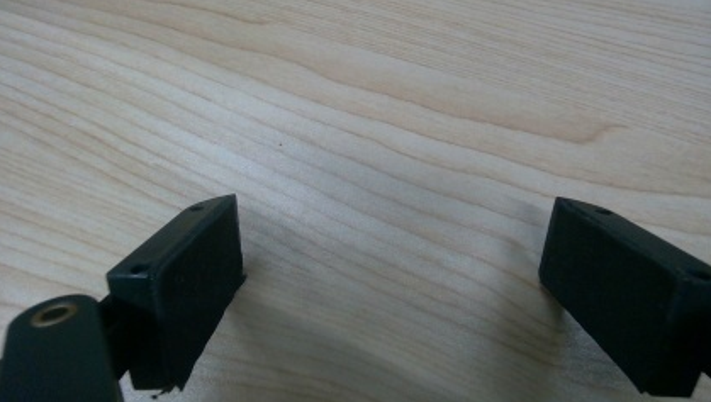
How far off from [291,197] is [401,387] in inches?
2.34

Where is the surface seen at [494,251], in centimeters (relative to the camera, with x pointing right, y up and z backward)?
(3.9, -1.4, -10.3)

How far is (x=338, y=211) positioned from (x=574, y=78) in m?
0.099

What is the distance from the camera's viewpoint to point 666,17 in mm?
147

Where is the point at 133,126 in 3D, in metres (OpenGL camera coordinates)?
(-0.075, 0.025, -0.124)

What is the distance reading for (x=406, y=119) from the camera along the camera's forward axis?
0.124 m

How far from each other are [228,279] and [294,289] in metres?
0.022

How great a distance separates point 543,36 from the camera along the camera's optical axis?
0.143 meters

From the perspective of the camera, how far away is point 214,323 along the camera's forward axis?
7.5cm

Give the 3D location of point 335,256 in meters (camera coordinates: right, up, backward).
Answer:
(-0.006, -0.015, -0.102)

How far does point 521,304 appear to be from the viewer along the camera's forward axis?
0.096 meters

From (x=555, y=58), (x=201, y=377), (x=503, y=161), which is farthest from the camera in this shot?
(x=555, y=58)

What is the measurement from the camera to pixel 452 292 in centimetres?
9.7

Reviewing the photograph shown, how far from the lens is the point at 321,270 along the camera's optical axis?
101mm

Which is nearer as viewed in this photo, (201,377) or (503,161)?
(201,377)

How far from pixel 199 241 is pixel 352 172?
56 millimetres

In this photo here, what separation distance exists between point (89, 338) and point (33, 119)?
115 millimetres

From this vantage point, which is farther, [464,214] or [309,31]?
[309,31]

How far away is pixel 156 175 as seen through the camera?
11.5 cm

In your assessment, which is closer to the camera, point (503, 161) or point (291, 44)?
point (503, 161)

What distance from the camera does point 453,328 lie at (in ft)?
0.307

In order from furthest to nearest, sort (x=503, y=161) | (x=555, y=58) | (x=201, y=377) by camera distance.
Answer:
(x=555, y=58) → (x=503, y=161) → (x=201, y=377)

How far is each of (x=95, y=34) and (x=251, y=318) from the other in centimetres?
13.3
